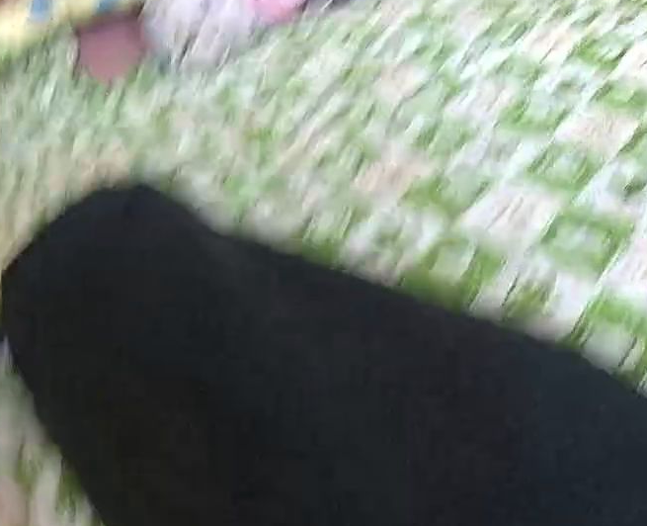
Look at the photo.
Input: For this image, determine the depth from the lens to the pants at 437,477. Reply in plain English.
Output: About 0.184 meters.
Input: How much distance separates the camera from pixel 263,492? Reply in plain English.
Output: The camera is 0.191 meters from pixel 263,492.
